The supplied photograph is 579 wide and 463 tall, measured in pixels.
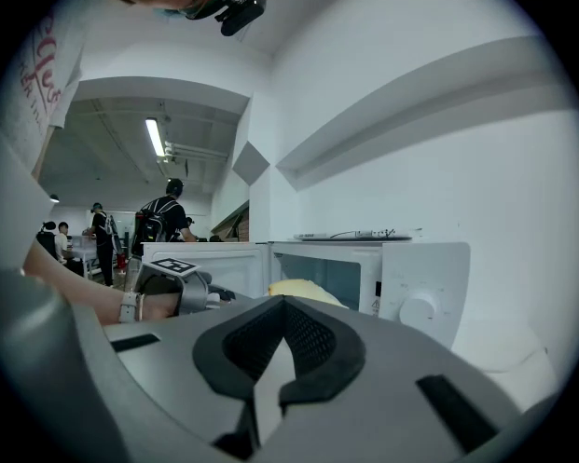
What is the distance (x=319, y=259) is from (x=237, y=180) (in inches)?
68.14

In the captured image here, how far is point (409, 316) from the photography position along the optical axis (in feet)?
0.369

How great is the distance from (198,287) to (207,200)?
19.831 feet

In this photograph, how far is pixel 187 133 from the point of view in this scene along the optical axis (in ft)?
7.297

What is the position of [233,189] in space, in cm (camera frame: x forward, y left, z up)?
(198.2, 83.9, 62.9)

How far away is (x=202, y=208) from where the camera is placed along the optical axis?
501.0 centimetres

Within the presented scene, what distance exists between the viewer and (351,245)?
0.218 metres

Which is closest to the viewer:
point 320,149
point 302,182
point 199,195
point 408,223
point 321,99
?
point 408,223

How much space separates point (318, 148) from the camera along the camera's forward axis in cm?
65.6

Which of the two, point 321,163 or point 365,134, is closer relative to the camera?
point 365,134

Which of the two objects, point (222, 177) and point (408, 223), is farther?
point (222, 177)

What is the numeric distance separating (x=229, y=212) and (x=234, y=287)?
1.996 m

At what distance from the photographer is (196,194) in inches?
192.74

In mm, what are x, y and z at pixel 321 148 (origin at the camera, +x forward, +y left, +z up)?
(658, -165, 430)

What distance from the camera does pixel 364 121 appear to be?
443 mm

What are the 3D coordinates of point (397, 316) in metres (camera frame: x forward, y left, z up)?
(0.131, -0.131, -0.103)

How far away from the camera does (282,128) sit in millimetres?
761

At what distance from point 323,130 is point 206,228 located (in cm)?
556.9

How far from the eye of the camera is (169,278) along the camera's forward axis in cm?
14.3

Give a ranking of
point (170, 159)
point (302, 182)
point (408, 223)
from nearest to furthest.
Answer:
point (408, 223) < point (302, 182) < point (170, 159)

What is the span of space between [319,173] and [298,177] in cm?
18.6

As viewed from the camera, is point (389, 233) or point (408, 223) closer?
point (389, 233)

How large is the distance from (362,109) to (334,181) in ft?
1.112
